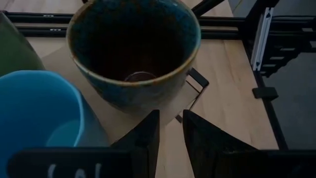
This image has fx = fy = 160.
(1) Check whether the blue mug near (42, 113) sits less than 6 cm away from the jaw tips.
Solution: No
